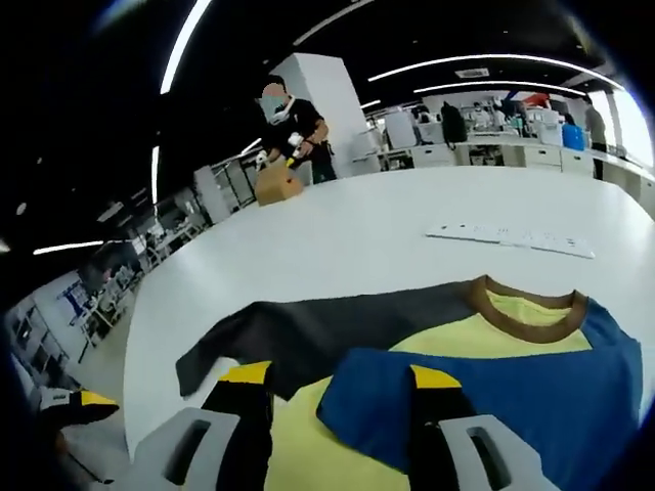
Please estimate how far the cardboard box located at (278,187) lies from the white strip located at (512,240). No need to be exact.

Approx. 1.03 m

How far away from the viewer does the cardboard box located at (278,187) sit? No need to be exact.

Approx. 1.03 m

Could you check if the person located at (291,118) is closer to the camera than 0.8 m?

No

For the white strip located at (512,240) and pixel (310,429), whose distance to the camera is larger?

The white strip located at (512,240)

